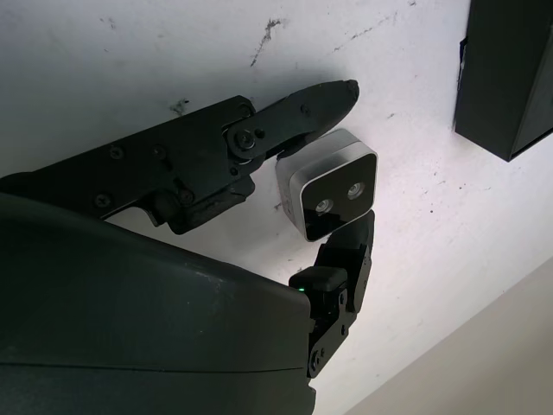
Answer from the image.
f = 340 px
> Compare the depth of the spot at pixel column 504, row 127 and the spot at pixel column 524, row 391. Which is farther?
spot at pixel column 524, row 391
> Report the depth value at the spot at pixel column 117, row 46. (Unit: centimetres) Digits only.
10.0
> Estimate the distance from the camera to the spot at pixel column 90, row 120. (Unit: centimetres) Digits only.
10.8
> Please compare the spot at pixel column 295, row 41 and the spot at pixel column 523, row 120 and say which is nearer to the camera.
spot at pixel column 295, row 41
